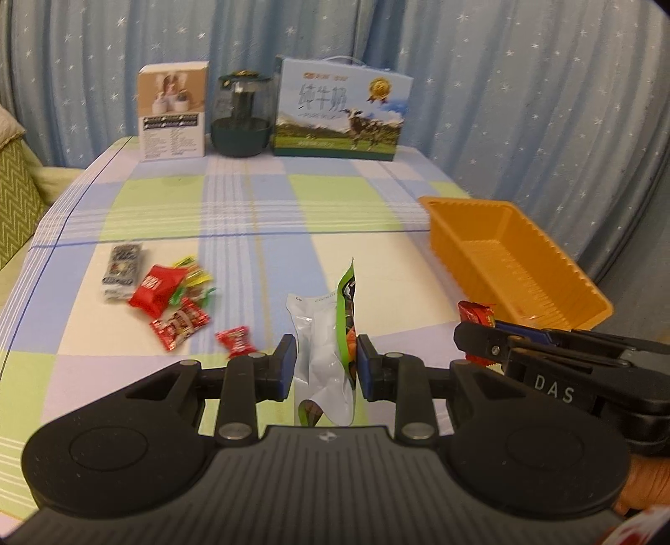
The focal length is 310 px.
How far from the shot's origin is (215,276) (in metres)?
0.339

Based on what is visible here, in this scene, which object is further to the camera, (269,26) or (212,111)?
(269,26)

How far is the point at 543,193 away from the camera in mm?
950

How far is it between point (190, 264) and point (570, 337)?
0.357 m

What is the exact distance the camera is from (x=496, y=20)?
1.883ft

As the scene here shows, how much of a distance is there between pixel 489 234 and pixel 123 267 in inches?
21.37

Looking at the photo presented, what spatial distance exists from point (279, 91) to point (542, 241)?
537 millimetres

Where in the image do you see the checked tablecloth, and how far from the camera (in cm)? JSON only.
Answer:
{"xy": [260, 210], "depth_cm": 44.8}

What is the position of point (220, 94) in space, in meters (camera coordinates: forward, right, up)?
(0.501, -0.201, 0.320)

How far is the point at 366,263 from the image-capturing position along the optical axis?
0.398 meters

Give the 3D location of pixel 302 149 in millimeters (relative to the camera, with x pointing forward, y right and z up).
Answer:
(615, -50, 237)

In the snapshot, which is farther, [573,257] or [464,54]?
[573,257]

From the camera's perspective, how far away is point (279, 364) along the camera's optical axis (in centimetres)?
10.4

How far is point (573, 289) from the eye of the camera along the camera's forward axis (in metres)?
0.361

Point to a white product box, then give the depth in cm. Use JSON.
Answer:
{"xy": [173, 111], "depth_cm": 48.8}

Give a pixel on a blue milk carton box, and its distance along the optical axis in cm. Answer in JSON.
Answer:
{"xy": [339, 115], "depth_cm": 58.9}

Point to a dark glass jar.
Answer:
(241, 115)

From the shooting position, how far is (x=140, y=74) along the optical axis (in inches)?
16.40

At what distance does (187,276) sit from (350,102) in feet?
1.552

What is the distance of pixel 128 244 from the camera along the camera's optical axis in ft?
1.142

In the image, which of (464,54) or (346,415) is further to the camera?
(464,54)
